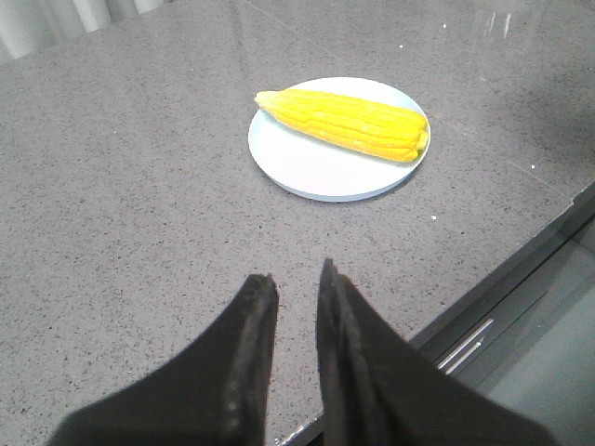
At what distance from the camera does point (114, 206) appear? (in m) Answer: Maybe 0.438 metres.
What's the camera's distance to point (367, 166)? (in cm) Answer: It's roughly 44.4 centimetres from the lens.
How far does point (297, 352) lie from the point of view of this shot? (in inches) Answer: The depth is 13.0 inches.
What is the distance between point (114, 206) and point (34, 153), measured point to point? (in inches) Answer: Roughly 5.4 inches.
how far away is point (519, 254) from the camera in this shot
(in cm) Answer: About 38.3 centimetres.
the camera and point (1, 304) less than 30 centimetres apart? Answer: nope
